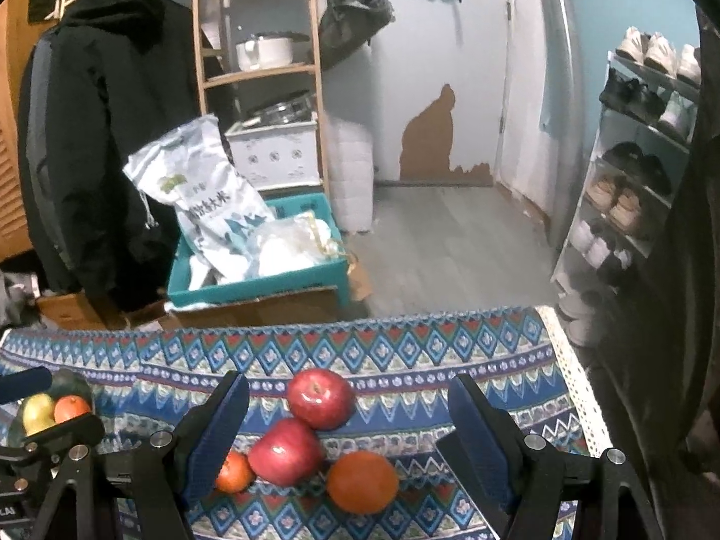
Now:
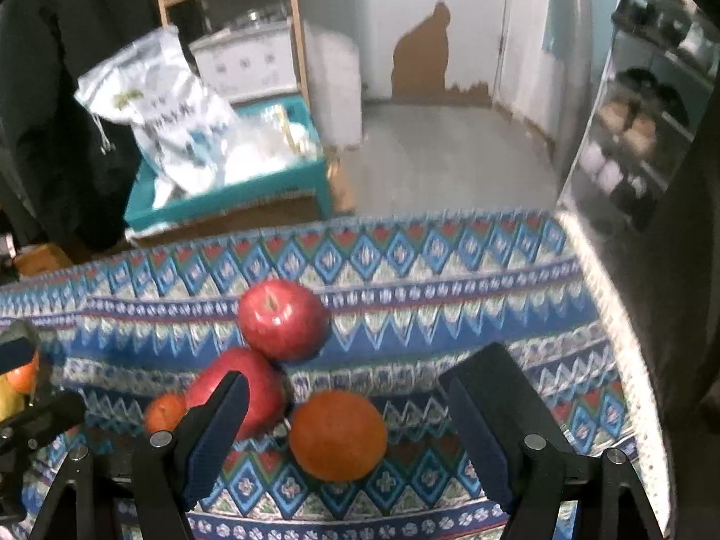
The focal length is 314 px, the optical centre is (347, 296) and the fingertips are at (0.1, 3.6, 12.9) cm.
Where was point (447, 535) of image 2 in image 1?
out of view
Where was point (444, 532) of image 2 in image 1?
out of view
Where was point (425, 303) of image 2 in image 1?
[427, 386]
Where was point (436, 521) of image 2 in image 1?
out of view
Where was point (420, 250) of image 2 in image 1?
[424, 346]
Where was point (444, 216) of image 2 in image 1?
[444, 318]
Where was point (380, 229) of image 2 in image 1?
[394, 329]
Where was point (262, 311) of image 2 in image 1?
[308, 394]
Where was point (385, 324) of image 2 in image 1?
[397, 402]
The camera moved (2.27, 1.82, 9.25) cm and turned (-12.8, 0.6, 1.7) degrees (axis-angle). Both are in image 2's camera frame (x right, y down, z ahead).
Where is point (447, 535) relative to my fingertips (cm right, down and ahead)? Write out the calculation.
In image 1: out of view, so can't triangulate
Estimated depth ≈ 17.4 cm
Right of the camera ≈ 7.5 cm
Down from the camera ≈ 17.7 cm
From the fingertips = (right, down, depth) − fingertips = (7.5, 17.7, 17.4) − (0.1, 3.6, 12.9) = (7.4, 14.1, 4.5) cm
Between the fingers? no
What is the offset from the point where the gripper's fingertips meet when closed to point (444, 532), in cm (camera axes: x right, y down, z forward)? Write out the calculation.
In image 1: out of view, so can't triangulate
Estimated depth ≈ 17.6 cm
Right of the camera ≈ 7.3 cm
Down from the camera ≈ 17.6 cm
From the fingertips = (right, down, depth) − fingertips = (7.3, 17.6, 17.6) − (0.1, 3.6, 12.9) = (7.2, 14.0, 4.7) cm
Between the fingers? no
